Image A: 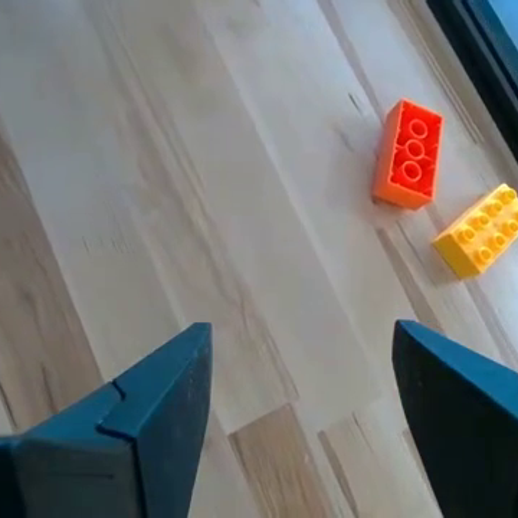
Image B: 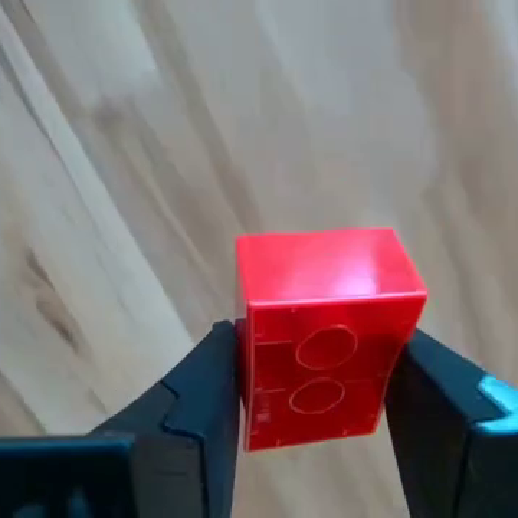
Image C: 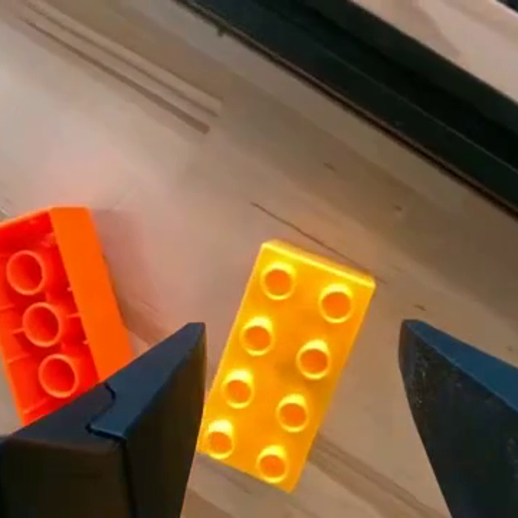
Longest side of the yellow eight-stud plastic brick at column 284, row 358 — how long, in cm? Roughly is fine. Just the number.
6
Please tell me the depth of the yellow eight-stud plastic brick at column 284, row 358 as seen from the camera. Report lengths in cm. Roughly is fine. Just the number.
13
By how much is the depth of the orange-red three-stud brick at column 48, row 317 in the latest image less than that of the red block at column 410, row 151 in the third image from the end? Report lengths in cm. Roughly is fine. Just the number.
17
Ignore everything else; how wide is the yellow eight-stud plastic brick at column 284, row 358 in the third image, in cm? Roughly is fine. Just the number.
3
